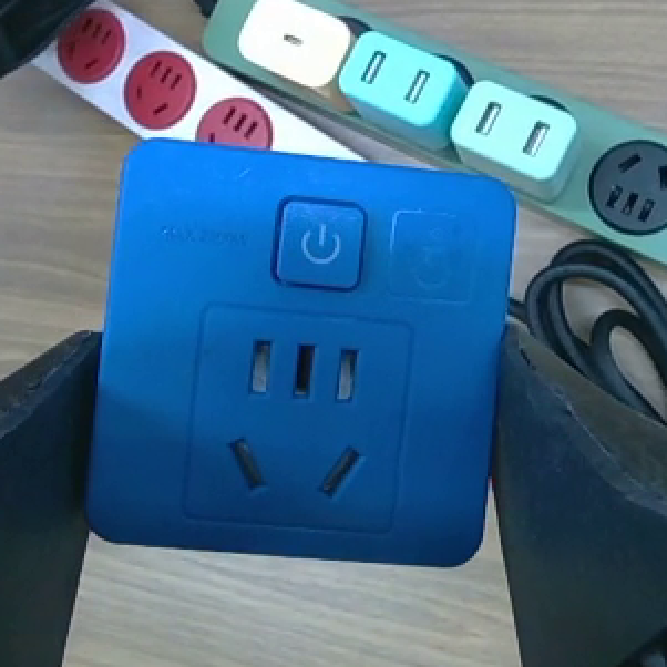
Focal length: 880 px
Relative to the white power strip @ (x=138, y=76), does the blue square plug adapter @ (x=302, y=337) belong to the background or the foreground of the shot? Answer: the foreground
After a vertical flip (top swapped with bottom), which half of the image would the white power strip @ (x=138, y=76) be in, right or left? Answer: left
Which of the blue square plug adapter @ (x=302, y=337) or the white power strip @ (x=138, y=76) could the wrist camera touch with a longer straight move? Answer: the white power strip
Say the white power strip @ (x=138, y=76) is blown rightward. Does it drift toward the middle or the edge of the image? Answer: the middle
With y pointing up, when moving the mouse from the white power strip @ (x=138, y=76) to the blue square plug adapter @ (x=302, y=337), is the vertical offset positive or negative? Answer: negative
